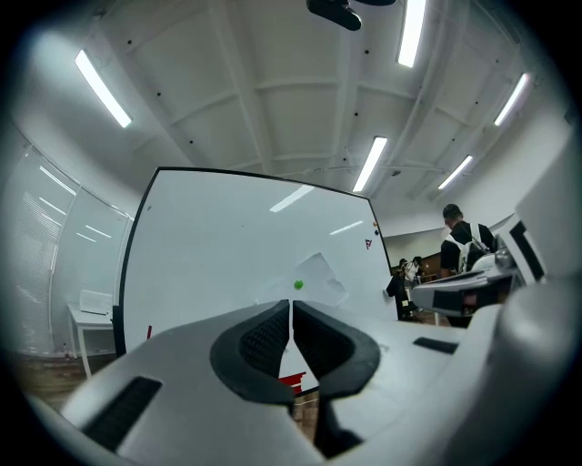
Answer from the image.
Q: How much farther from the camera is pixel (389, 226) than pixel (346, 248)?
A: Around 3.37 m.
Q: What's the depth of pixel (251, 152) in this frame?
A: Around 2.79 m.
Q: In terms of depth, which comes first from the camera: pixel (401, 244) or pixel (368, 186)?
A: Pixel (368, 186).
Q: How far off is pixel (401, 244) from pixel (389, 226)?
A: Around 1.02 m.
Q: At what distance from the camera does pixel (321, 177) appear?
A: Around 3.53 m.
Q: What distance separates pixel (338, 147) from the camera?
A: Around 2.65 m.
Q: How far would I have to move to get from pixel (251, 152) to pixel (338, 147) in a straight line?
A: Around 1.95 m.
